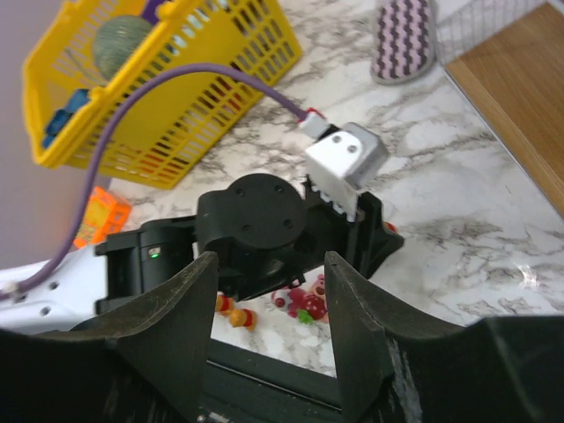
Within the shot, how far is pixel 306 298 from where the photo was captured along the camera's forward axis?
426 mm

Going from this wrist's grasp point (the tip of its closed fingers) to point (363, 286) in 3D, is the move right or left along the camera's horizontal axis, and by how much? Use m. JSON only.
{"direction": "right", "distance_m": 0.029}

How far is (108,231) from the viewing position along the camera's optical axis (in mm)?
722

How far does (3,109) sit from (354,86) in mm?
686

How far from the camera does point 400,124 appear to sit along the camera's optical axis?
1.562 ft

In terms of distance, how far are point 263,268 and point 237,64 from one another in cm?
42.6

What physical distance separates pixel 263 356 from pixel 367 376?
45.3 centimetres

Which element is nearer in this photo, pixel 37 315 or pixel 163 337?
pixel 163 337

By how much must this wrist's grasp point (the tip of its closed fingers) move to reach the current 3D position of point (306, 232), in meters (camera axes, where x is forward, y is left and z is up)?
(0.149, -0.025, 0.004)

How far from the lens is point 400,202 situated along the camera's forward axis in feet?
1.469

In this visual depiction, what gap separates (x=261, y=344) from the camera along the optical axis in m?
0.495

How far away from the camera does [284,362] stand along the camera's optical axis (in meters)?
0.472

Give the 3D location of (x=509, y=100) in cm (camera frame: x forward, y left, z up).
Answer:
(40.2, -26.5, 13.2)

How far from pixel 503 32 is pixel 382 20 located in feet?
0.558

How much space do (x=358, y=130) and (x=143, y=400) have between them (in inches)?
9.24

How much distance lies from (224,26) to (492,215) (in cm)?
44.2

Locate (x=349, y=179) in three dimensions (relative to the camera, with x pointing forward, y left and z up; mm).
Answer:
(256, -48, 25)

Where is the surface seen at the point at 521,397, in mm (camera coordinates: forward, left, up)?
(31, -21, -17)

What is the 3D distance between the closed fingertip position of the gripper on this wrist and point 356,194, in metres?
0.141

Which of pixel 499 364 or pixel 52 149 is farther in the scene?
pixel 52 149

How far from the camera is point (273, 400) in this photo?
1.523 feet

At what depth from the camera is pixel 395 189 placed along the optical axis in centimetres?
45.6

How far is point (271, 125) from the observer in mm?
595

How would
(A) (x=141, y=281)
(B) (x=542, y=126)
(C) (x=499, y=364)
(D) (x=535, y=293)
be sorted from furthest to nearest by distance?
(B) (x=542, y=126), (D) (x=535, y=293), (A) (x=141, y=281), (C) (x=499, y=364)

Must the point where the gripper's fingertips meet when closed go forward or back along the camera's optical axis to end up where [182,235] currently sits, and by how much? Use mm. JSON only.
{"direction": "forward", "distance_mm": 131}

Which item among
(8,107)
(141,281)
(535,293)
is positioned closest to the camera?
(141,281)

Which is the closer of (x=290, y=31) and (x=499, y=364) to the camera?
(x=499, y=364)
